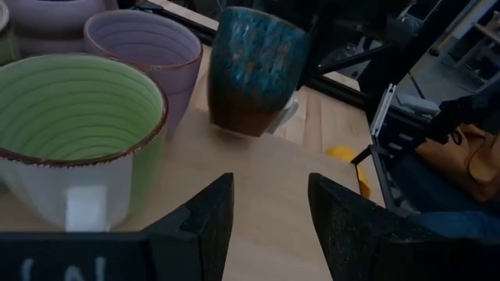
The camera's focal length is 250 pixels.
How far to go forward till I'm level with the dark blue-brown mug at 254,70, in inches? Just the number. 5.4
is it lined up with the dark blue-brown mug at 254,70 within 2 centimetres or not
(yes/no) no
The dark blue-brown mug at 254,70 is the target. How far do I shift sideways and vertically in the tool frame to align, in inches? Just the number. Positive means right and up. [-0.3, 1.6]
